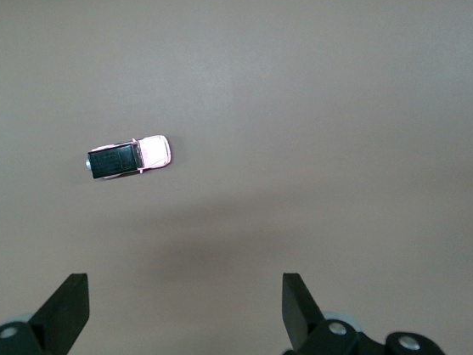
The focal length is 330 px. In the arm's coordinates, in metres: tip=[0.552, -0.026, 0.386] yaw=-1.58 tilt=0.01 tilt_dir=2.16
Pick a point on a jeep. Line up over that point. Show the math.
Jeep: at (129, 157)
Spot straight below the gripper: (203, 169)
Offset right in the image ≈ -0.115 m
Offset up in the image ≈ 0.027 m
Image right, in the arm's axes = (cos(yaw), sin(yaw)) = (cos(-1.58), sin(-1.58)) = (-0.009, -1.000)
Image up, in the arm's axes = (-sin(yaw), cos(yaw)) = (1.000, -0.009)
Move = offset right * image right + offset up * image up = -0.115 * (-0.009, -1.000) + 0.027 * (1.000, -0.009) = (0.028, 0.115) m
Goal = tip + move = (0.552, -0.026) + (0.028, 0.115) = (0.580, 0.089) m
Length of the move = sqrt(0.028^2 + 0.115^2) = 0.118 m
Lined up before the move (within 0.02 m)? 0.118 >= 0.02, so no
